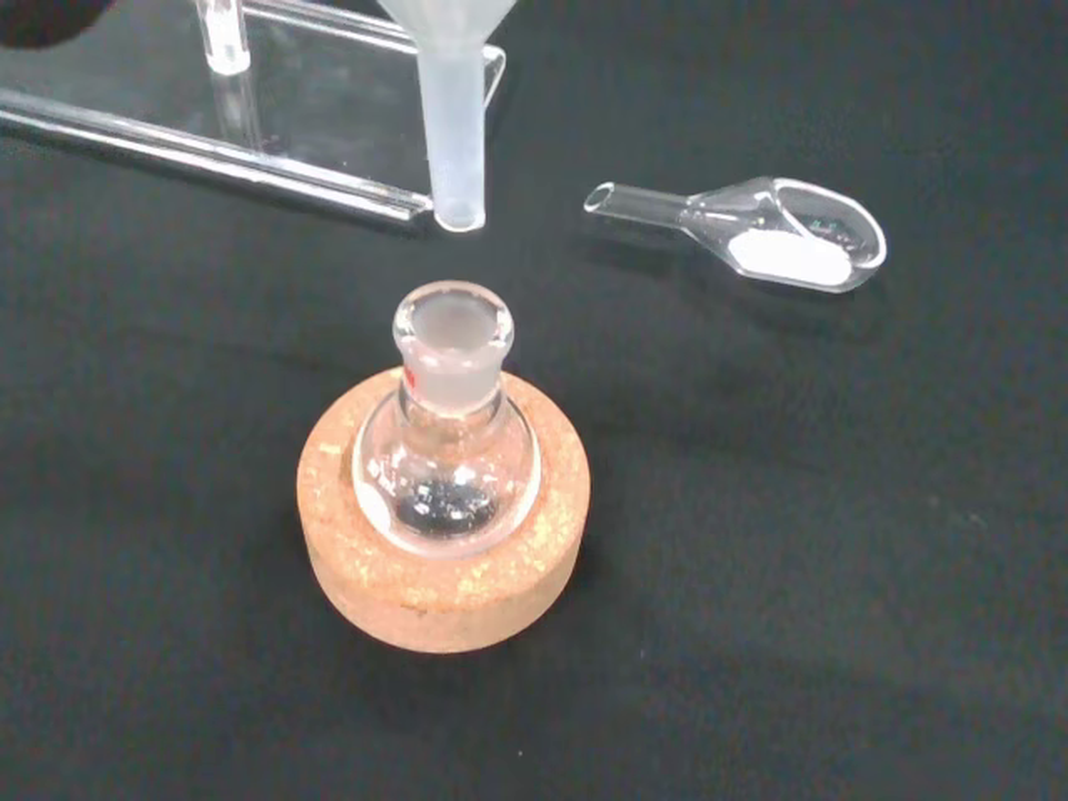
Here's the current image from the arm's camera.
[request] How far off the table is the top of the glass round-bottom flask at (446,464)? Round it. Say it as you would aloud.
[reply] Three inches
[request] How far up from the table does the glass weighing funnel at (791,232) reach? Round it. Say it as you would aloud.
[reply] One inch
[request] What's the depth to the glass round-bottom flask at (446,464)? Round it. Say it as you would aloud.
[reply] Ten inches
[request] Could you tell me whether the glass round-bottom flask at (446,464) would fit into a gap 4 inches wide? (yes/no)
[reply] Yes
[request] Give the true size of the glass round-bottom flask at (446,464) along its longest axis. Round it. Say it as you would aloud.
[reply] Three inches
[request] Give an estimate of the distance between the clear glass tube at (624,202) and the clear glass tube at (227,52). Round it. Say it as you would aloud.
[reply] Six inches
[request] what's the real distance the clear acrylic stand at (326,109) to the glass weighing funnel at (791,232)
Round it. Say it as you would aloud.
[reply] Seven inches
